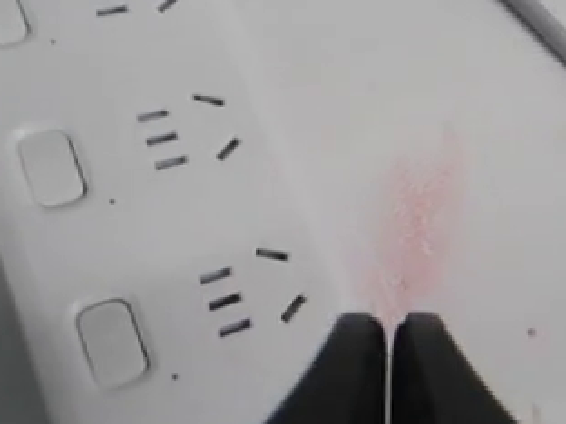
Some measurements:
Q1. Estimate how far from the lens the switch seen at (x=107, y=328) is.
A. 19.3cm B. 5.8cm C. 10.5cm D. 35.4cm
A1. A

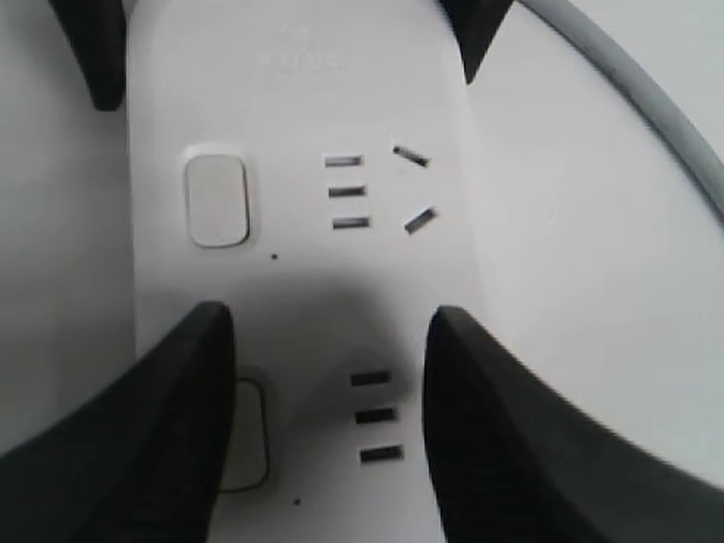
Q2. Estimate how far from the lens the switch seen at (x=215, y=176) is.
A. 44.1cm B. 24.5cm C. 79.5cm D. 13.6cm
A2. D

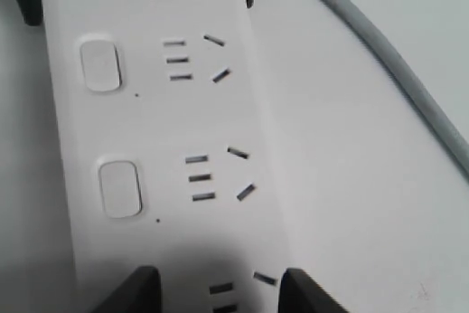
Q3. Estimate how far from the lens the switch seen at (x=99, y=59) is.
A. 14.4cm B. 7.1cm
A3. A

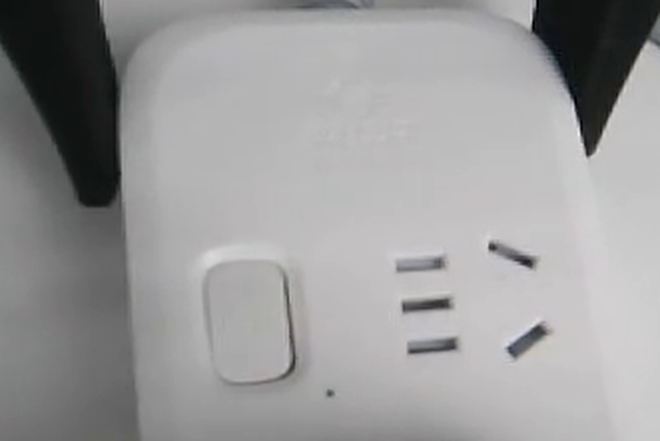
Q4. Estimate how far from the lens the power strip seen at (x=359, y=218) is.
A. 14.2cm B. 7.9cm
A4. A

